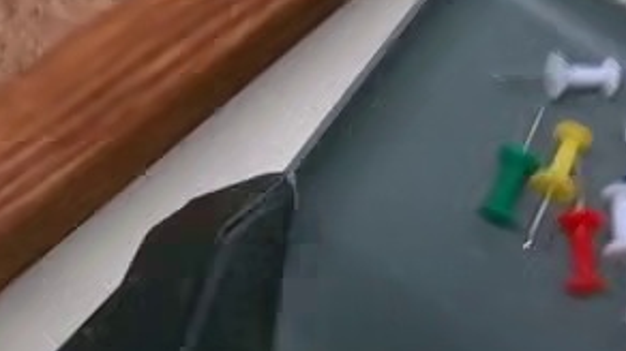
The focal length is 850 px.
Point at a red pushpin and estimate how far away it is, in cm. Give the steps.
Pixel: (579, 223)
Edges: (580, 206), (585, 296)
Apparent size = √((585 − 580)² + (296 − 206)²) = 90 px
Real size ≈ 1.7 cm
Distance from the camera = focal length × real size / apparent size = 850 × 1.7 / 90 = 16.1 cm
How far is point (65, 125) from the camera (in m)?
0.125
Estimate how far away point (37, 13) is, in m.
0.132
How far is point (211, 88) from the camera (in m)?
0.143
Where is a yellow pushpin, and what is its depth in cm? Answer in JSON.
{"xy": [556, 182], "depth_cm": 16.2}
